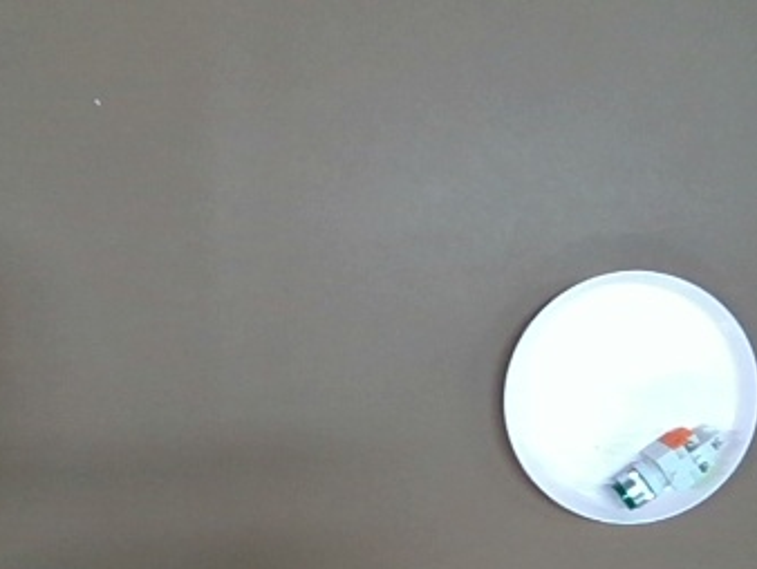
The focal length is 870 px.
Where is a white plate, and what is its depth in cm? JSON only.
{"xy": [634, 357], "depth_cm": 63.4}
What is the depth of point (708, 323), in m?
0.629
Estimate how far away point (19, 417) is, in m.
0.656
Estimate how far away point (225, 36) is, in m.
0.622
